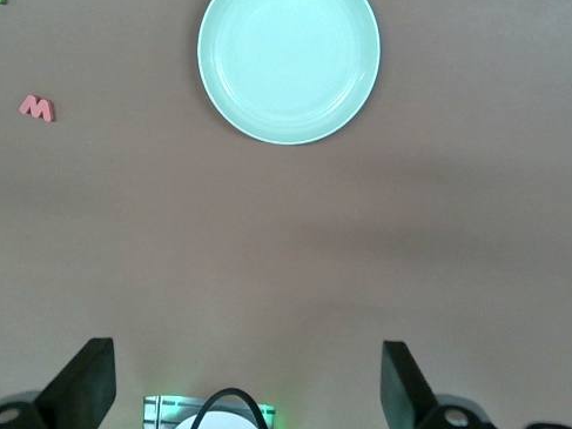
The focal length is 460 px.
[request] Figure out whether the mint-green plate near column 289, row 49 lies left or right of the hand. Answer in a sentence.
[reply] To grasp the mint-green plate near column 289, row 49, the jaws have to slide right.
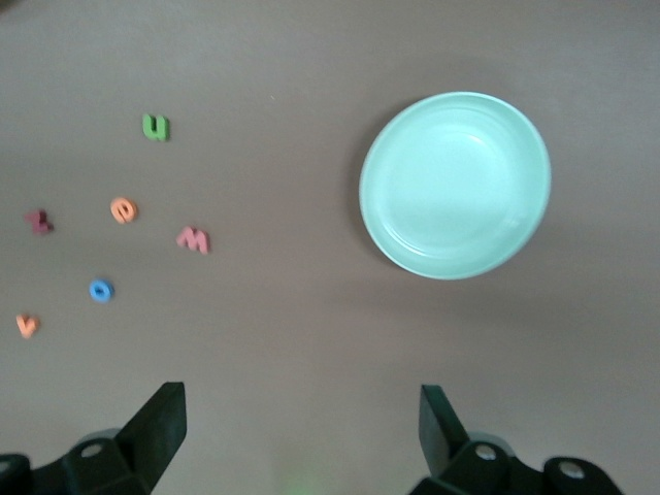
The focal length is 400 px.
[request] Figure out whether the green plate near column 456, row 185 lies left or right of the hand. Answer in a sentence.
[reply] To grasp the green plate near column 456, row 185, the jaws have to slide right.
